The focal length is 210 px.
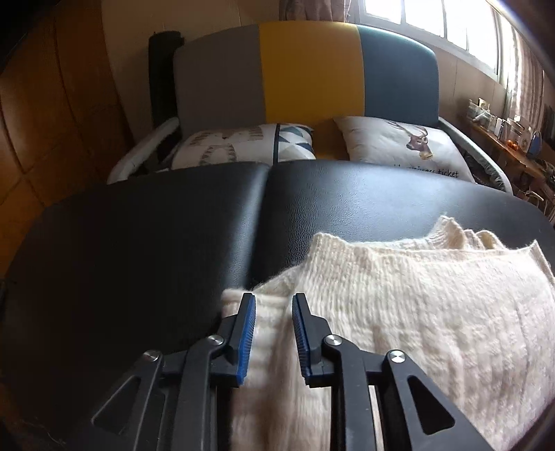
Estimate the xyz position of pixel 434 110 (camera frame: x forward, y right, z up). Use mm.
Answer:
(589, 682, 567)

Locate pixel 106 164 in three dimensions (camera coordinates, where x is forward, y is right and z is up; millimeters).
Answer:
(900, -961, 456)

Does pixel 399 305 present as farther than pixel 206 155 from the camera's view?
No

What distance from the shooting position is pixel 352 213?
24.9 cm

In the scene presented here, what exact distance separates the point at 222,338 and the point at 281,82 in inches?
33.21

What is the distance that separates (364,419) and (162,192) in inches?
14.87

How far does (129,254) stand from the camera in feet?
0.79

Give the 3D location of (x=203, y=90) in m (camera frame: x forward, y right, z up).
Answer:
(0.677, -0.286, 0.622)

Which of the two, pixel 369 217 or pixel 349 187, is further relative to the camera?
pixel 349 187

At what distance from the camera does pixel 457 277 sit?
0.445 feet

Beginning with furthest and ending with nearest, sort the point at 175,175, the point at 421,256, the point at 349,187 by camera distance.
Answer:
the point at 175,175 → the point at 349,187 → the point at 421,256

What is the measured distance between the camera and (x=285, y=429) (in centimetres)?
8.7

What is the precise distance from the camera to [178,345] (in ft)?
0.54

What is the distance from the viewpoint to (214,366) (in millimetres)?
70

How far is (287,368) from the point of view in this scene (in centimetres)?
11.2

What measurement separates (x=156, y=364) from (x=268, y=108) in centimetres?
85.3

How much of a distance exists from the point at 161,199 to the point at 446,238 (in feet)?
1.29

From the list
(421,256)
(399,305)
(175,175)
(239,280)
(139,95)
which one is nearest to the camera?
(399,305)

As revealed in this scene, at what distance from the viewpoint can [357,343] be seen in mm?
120

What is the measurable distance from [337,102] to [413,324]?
0.81 metres

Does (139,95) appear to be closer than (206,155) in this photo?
No

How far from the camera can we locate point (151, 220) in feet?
0.92

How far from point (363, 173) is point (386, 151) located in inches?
14.12
